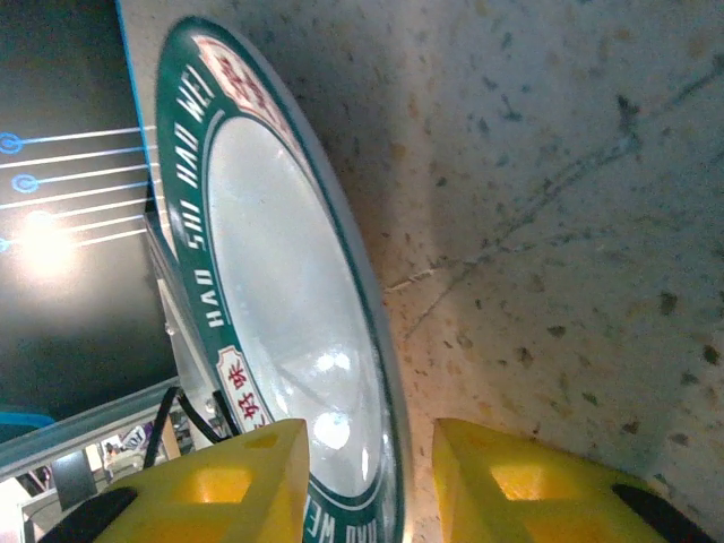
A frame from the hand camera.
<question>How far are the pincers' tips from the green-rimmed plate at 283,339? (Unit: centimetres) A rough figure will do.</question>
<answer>8 cm</answer>
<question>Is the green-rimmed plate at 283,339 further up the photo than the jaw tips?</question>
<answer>yes</answer>
